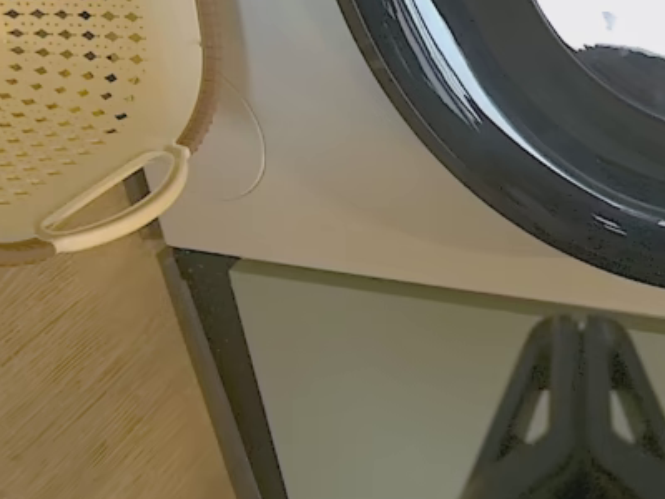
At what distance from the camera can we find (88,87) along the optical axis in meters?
0.57

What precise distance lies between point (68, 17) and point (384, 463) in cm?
44.1

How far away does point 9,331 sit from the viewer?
63.7 cm

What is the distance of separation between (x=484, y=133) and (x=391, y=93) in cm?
6.0

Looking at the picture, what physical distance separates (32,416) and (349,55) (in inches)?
13.71

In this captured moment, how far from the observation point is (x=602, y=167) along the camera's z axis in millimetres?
469

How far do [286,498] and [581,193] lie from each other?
0.51m

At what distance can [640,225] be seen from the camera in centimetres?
46.5

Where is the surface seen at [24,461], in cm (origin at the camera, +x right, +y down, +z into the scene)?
(-20.9, 14.9, 66.6)

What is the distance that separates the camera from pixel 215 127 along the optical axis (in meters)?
0.63

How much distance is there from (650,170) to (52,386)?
0.46 metres

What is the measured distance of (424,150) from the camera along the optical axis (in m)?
0.56

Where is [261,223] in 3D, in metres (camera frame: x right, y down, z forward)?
(-0.049, -0.020, 0.661)

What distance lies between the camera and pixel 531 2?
460mm

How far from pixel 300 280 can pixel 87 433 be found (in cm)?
20.5

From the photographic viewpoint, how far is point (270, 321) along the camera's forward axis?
72.3 centimetres

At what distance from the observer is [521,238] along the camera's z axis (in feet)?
1.84

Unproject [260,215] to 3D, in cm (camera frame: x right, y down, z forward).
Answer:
(-5.0, -2.6, 65.8)
